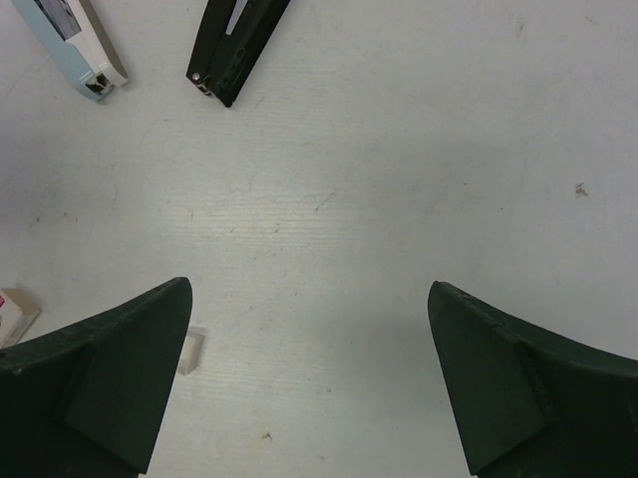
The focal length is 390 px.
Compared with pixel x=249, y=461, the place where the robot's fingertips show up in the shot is higher.
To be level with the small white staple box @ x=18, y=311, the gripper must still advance 7.1 centimetres.
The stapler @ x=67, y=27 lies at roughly 30.9 centimetres from the camera.
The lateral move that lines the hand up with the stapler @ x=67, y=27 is 19.6 centimetres to the left.
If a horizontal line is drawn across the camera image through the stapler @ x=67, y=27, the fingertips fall below it.
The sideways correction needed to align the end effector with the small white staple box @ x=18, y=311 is 23.2 centimetres to the left.
